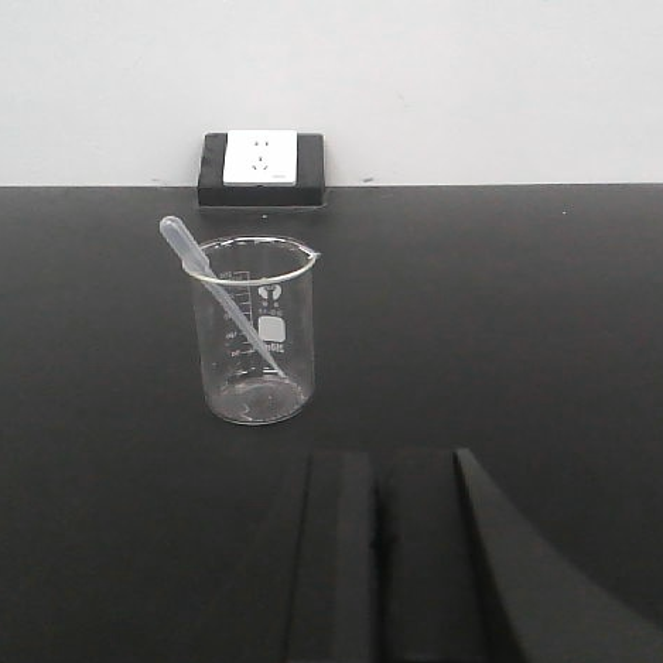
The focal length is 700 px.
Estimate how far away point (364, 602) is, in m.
0.078
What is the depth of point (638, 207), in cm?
82.6
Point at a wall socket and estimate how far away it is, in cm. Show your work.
Pixel: (260, 156)
Opposite edges: (225, 158), (296, 158)
Apparent size = 296 − 225 = 71 px
Actual size ≈ 8.5 cm
Depth = focal length × actual size / apparent size = 700 × 8.5 / 71 = 83.8 cm
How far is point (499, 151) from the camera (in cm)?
91.0
